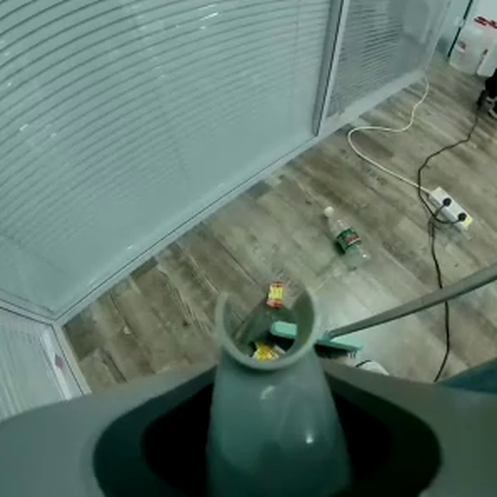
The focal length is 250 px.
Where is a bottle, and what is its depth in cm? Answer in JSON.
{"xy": [342, 232], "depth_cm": 77.5}
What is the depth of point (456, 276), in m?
0.740
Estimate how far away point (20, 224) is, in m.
0.441
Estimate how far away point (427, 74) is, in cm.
145.2
